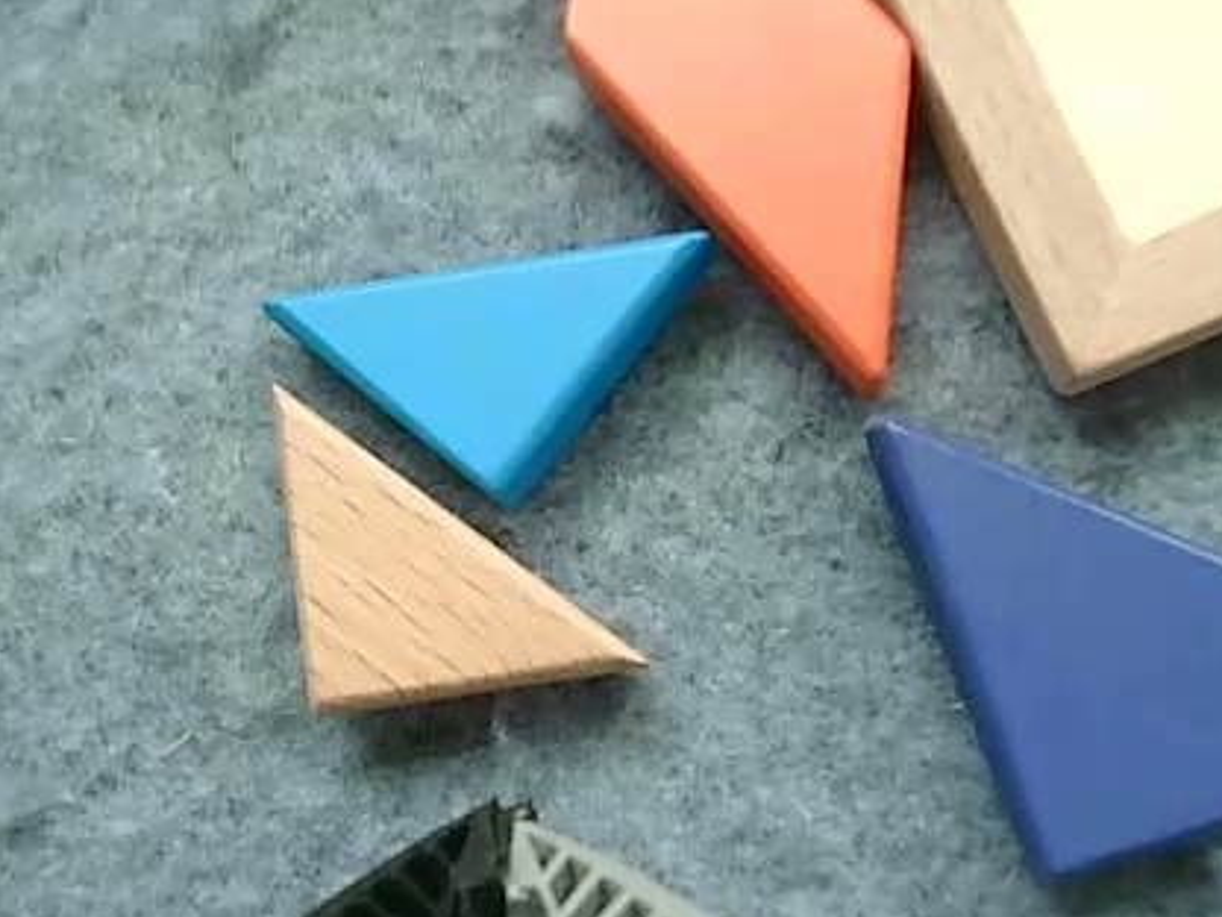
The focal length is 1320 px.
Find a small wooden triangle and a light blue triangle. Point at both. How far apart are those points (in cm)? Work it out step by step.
Small wooden triangle: at (409, 574), depth ≈ 13.3 cm
Light blue triangle: at (492, 354), depth ≈ 13.4 cm
Difference across the image ≈ 2.4 cm
Depth difference = 13.4 - 13.3 = 0.1 cm
Straight-line distance = √(difference across the image² + depth difference²) = √(2.4² + 0.1²) = 2.4 cm
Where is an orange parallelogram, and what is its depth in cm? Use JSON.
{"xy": [774, 92], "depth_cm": 13.2}
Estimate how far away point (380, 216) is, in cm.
14.7
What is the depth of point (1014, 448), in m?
0.135
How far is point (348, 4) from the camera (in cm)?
15.0
